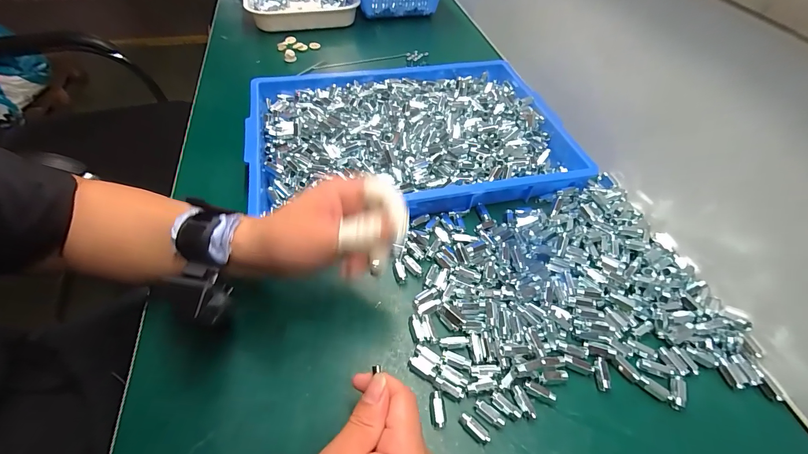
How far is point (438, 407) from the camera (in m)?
0.28
